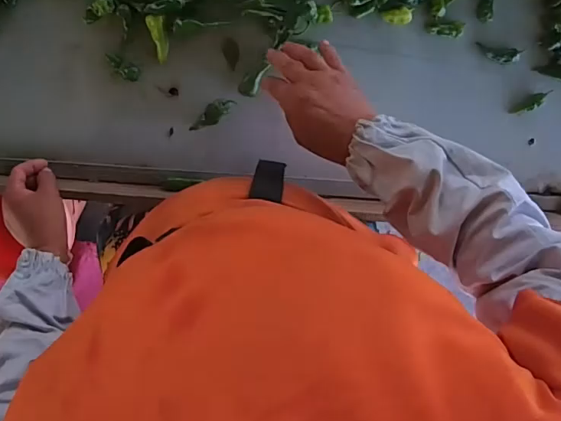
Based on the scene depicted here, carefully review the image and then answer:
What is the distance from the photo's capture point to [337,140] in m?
0.46

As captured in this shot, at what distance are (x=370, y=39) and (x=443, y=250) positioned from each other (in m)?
0.31

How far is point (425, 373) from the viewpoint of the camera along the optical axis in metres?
0.19

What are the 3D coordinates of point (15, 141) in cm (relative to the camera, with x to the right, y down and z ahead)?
(-35.5, -9.1, 55.5)

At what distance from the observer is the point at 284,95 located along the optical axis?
1.578ft

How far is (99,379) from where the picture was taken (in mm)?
221

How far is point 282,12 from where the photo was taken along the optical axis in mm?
525

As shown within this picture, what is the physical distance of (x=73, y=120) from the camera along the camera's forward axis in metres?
0.55

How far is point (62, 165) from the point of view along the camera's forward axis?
23.08 inches

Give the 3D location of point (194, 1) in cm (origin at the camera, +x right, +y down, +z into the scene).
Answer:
(-9.8, -24.7, 51.0)

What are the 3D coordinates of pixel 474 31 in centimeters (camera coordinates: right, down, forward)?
(27.0, -24.0, 57.0)

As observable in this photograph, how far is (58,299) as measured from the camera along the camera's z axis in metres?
0.44

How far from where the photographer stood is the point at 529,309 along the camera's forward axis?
26.9 centimetres
